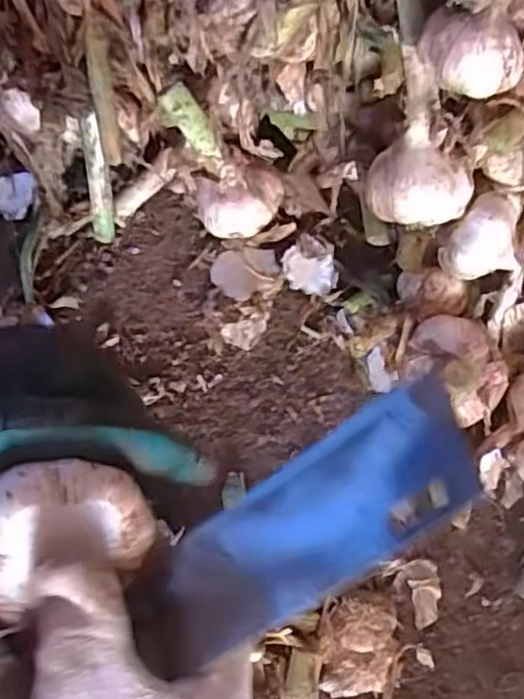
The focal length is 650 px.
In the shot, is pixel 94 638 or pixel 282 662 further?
pixel 282 662

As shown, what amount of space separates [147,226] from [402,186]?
0.716ft

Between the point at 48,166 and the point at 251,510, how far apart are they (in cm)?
41.3

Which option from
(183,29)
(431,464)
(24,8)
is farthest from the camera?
(183,29)

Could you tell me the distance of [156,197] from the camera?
540mm

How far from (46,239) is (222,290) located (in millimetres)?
147

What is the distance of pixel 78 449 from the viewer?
0.228 metres

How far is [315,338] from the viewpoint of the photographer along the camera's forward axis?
495 mm

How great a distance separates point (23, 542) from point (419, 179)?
1.012 feet

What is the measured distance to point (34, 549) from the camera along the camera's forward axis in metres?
0.210

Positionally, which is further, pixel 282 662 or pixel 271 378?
pixel 271 378

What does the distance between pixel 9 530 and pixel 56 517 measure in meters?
0.014

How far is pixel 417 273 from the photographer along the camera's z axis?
1.498 feet

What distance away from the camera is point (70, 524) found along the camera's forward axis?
0.693 ft

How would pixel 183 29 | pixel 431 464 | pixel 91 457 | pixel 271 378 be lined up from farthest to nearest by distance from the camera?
1. pixel 271 378
2. pixel 183 29
3. pixel 91 457
4. pixel 431 464

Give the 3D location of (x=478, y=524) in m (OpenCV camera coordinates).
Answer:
(0.153, 0.124, 0.438)

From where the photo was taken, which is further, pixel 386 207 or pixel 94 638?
pixel 386 207

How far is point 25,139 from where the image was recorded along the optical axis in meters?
0.538

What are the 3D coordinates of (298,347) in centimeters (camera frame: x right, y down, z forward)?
(2.8, -0.1, 49.5)

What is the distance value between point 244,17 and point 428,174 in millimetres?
137

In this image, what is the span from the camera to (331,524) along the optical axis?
0.653ft

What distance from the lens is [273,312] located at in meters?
0.501

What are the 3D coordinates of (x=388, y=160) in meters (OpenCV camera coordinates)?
(0.081, -0.118, 0.415)
